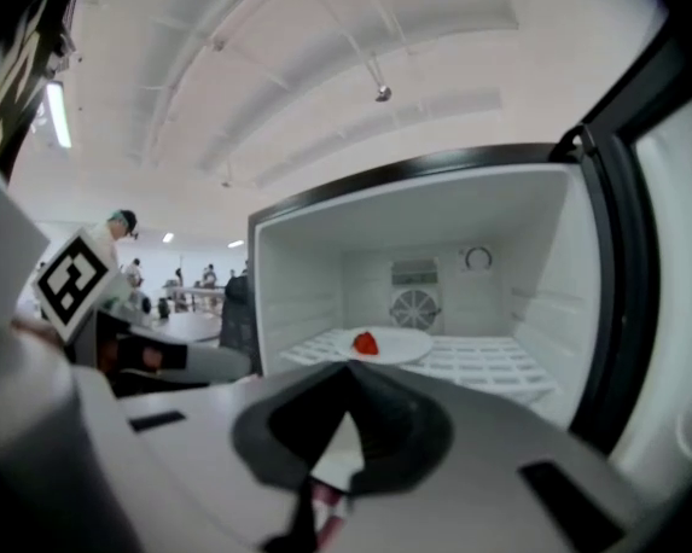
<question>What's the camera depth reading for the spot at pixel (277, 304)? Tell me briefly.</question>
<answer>Along the camera's viewing axis, the spot at pixel (277, 304) is 26.8 cm out.</answer>
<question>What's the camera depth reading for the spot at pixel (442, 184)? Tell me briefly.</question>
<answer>Along the camera's viewing axis, the spot at pixel (442, 184) is 13.2 cm out.</answer>
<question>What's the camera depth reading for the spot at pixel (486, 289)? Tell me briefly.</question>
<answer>Along the camera's viewing axis, the spot at pixel (486, 289) is 27.1 cm out.</answer>
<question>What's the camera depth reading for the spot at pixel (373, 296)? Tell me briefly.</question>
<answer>Along the camera's viewing axis, the spot at pixel (373, 296) is 37.7 cm out.</answer>
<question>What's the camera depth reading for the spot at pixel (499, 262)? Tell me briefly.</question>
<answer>Along the camera's viewing axis, the spot at pixel (499, 262) is 25.8 cm out.</answer>
